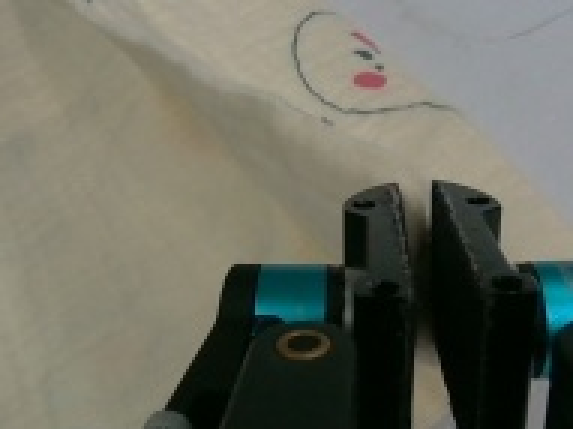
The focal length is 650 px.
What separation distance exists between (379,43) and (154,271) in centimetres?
10.2

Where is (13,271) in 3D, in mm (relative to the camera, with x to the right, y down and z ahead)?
(-77, 16, 193)

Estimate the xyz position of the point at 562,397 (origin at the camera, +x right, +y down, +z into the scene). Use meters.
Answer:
(0.029, 0.019, 0.067)

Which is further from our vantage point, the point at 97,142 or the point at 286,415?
the point at 97,142

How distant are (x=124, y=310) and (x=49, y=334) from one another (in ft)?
0.068

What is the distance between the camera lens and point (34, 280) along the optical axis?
0.190 meters

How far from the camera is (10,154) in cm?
21.8

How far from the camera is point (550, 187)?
0.566 ft

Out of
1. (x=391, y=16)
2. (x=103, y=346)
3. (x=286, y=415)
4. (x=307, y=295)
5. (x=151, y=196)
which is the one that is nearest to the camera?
(x=286, y=415)

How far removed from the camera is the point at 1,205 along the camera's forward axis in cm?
20.7

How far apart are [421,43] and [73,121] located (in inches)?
4.59

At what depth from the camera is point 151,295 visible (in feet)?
0.590

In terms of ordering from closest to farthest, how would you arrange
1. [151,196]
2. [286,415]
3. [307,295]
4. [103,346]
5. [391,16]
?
[286,415] → [307,295] → [103,346] → [151,196] → [391,16]

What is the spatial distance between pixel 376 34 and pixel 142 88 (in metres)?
0.080

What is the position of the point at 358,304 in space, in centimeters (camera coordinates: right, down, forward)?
(0.9, 1.1, 7.6)

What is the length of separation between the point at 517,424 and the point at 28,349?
0.140 m

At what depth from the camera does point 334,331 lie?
2.84 inches

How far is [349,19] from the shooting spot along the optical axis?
0.220 meters

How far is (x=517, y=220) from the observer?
156 mm

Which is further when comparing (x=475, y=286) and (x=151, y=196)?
(x=151, y=196)

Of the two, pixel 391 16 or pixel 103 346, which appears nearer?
pixel 103 346

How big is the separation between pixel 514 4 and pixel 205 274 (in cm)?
13.3

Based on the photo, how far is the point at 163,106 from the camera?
0.216 metres
